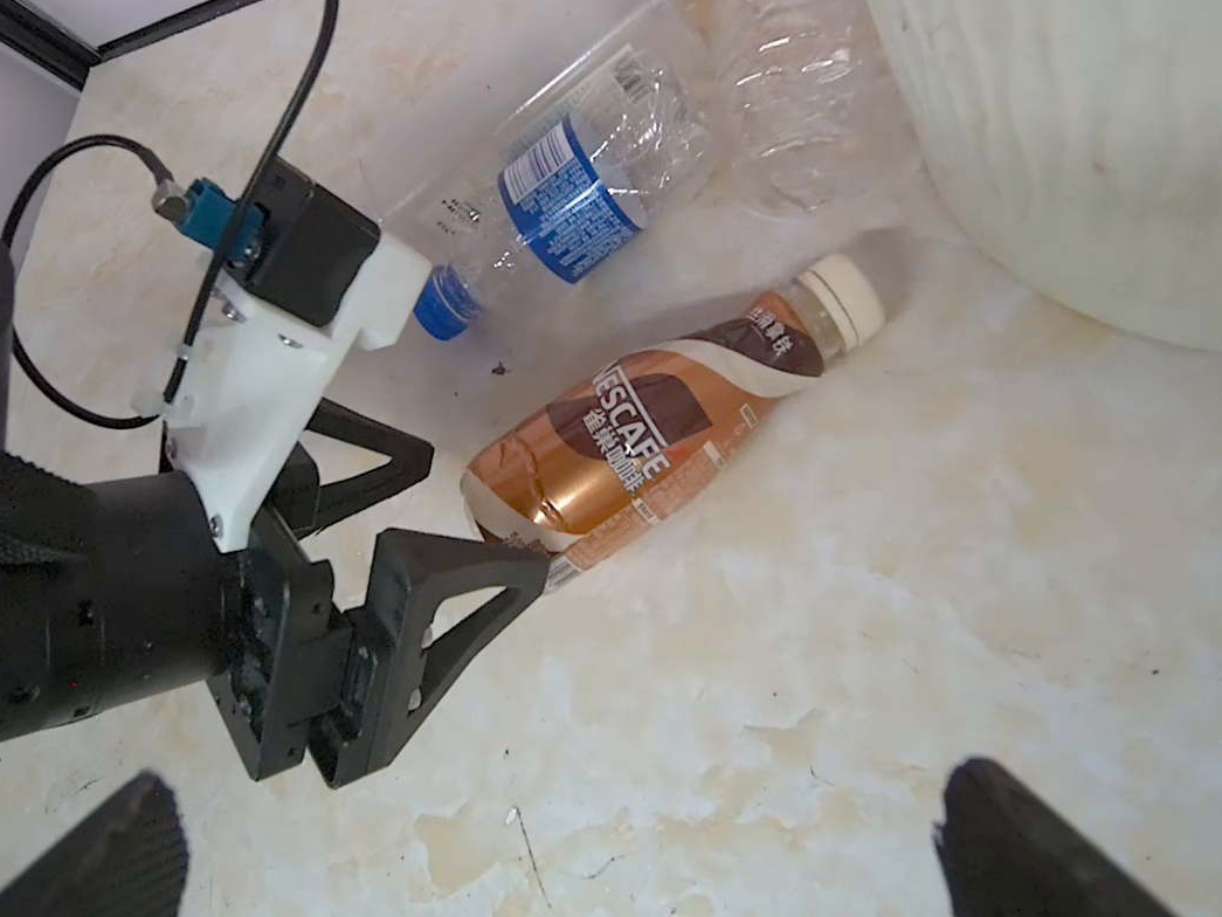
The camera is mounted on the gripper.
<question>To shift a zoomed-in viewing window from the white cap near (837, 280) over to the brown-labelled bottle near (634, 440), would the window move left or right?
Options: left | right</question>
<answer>left</answer>
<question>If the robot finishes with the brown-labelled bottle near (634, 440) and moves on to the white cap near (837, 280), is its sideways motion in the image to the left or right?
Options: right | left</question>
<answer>right</answer>
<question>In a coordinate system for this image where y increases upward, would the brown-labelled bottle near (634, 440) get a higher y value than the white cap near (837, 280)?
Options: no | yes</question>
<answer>no</answer>
